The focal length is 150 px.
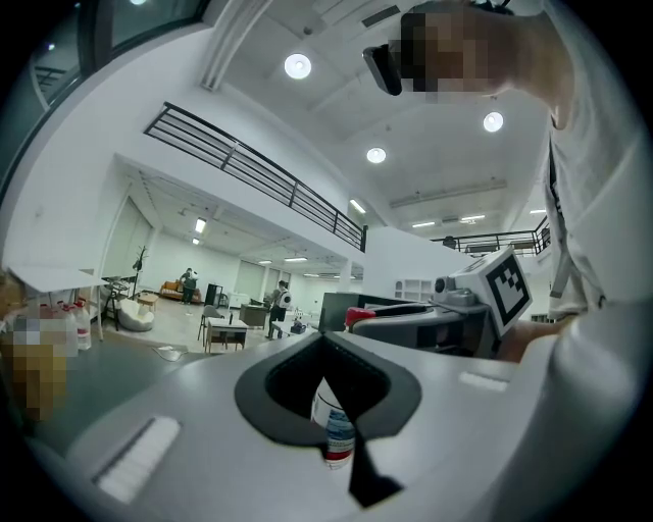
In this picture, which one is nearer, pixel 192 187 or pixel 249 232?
pixel 192 187

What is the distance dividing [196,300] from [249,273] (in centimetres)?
259.9

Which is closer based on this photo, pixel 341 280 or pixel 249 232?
pixel 249 232

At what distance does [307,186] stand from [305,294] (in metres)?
5.489

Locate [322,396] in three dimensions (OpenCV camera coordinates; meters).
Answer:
(0.004, 0.484, 0.430)

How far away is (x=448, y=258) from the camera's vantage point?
10.830 feet

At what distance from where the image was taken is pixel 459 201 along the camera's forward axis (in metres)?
5.132

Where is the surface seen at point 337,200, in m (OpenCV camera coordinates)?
(0.479, -1.787, 4.637)

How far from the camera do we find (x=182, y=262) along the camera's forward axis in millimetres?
4811

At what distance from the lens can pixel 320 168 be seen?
4182 mm

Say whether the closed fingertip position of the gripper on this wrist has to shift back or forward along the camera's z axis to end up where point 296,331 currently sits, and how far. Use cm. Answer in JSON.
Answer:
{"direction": "forward", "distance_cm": 178.1}

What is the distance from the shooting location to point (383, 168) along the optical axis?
4907mm

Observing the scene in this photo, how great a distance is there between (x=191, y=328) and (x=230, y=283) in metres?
3.307

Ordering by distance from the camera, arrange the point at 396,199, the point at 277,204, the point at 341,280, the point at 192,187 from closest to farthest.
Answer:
the point at 192,187 → the point at 277,204 → the point at 341,280 → the point at 396,199

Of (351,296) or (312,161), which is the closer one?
(351,296)

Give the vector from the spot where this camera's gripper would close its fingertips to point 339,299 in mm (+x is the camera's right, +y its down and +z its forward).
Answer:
(53, 93, 417)

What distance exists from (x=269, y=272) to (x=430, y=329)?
7066 millimetres

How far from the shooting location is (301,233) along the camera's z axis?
10.538ft

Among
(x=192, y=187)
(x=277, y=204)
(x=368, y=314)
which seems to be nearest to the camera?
(x=368, y=314)

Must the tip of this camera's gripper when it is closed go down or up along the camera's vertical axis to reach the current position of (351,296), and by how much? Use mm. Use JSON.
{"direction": "down", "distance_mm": 62}

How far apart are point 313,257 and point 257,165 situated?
3286 millimetres

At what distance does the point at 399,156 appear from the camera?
4.260 m

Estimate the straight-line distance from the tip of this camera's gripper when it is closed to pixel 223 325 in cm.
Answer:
263.6

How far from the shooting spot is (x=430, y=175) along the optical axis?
4.595 meters

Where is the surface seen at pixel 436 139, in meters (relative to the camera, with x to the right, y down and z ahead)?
(3.378, -3.506, 3.260)

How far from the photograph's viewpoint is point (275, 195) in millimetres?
3022

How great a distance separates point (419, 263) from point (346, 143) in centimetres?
426.9
